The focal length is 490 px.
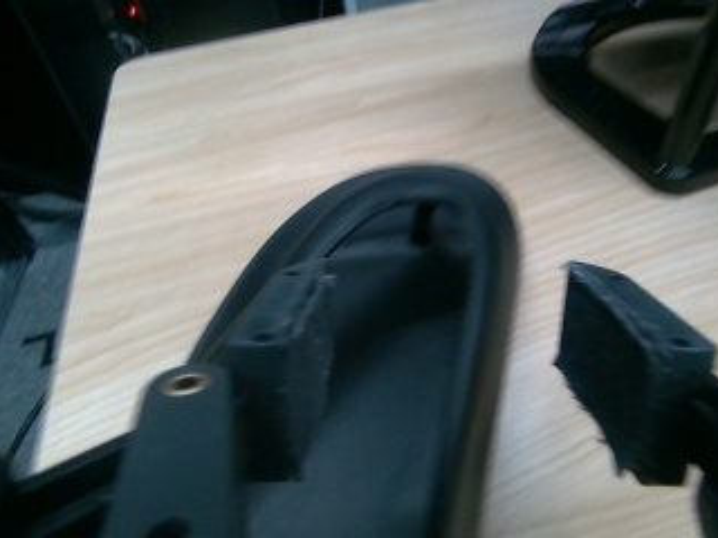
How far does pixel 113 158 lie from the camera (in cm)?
33.7

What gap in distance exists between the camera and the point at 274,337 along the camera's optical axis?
2.94 inches

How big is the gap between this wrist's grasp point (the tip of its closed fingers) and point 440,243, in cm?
11.7

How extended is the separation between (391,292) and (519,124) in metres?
0.162

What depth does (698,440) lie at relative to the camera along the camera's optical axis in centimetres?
6.5

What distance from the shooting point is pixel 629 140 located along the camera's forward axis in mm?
253

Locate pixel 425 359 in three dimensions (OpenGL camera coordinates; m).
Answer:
(0.026, -0.035, -0.188)

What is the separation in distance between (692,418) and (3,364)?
4.282 feet

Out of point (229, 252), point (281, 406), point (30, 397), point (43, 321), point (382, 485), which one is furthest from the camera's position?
point (43, 321)

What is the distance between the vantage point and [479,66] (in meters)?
0.365

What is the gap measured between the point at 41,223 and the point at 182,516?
5.325 ft

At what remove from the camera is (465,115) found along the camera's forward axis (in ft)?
1.041

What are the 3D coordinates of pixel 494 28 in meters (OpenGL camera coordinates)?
(0.118, 0.210, -0.414)

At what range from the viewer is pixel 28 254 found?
1.336 metres

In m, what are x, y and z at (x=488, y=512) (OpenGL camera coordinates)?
(0.040, -0.076, -0.149)

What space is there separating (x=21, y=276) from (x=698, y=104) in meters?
1.466

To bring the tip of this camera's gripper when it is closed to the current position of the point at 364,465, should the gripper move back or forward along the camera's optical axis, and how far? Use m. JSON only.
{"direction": "forward", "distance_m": 0.051}

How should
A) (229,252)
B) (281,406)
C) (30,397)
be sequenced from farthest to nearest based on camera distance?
(30,397) > (229,252) > (281,406)

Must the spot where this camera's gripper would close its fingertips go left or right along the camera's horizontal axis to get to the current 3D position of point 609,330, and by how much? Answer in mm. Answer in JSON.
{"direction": "right", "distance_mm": 23}

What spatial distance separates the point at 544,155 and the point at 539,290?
105 mm

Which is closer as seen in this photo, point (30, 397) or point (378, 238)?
point (378, 238)

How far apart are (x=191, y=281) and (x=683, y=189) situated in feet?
0.817

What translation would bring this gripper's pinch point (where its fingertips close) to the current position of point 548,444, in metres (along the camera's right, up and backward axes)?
(0.045, -0.052, -0.048)

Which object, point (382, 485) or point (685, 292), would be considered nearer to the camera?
point (382, 485)

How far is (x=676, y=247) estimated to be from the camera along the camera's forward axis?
0.212 metres

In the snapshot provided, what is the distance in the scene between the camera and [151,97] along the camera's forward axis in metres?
0.398

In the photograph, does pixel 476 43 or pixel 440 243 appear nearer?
pixel 440 243
